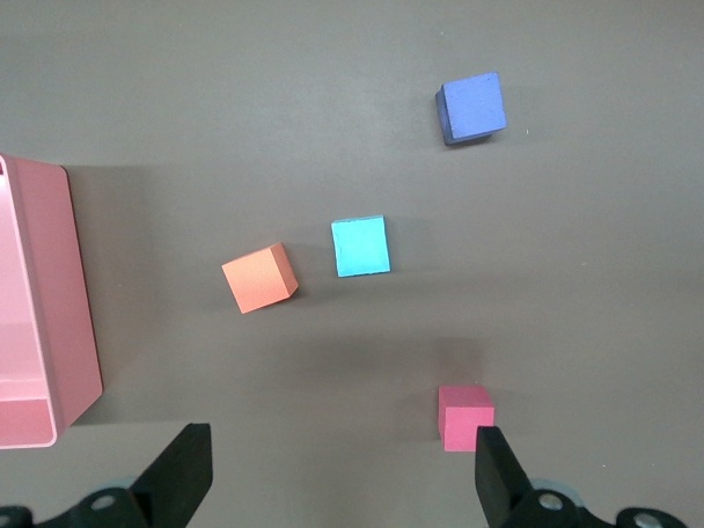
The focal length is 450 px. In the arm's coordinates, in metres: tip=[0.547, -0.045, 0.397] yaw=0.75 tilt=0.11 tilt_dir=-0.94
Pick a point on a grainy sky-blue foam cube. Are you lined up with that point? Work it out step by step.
Grainy sky-blue foam cube: pixel (361, 249)
Going straight down, the gripper lands at: (368, 261)
Gap right in the image: about -0.008 m
Gap up in the image: about 0.014 m
Image right, in the arm's axes = (cos(yaw), sin(yaw)) = (cos(0.75), sin(0.75)) = (0.732, 0.682)
Image up, in the arm's axes = (-sin(yaw), cos(yaw)) = (-0.682, 0.732)
Move = gap right * image right + gap up * image up = -0.008 * (0.732, 0.682) + 0.014 * (-0.682, 0.732) = (-0.015, 0.005) m
Target = tip + move = (0.547, -0.045) + (-0.015, 0.005) = (0.532, -0.040) m
Length of the move = sqrt((-0.015)^2 + 0.005^2) = 0.016 m
Lined up (within 0.02 m)? 0.016 < 0.02, so yes
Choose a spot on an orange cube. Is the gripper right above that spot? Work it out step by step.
Orange cube: pixel (261, 278)
Going straight down, the gripper lands at: (368, 261)
Gap right in the image: about -0.120 m
Gap up in the image: about -0.016 m
Image right, in the arm's axes = (cos(yaw), sin(yaw)) = (cos(0.75), sin(0.75)) = (0.732, 0.682)
Image up, in the arm's axes = (-sin(yaw), cos(yaw)) = (-0.682, 0.732)
Move = gap right * image right + gap up * image up = -0.120 * (0.732, 0.682) + (-0.016) * (-0.682, 0.732) = (-0.077, -0.094) m
Target = tip + move = (0.547, -0.045) + (-0.077, -0.094) = (0.470, -0.139) m
Length of the move = sqrt((-0.077)^2 + (-0.094)^2) = 0.122 m
Lined up (within 0.02 m)? 0.122 >= 0.02, so no
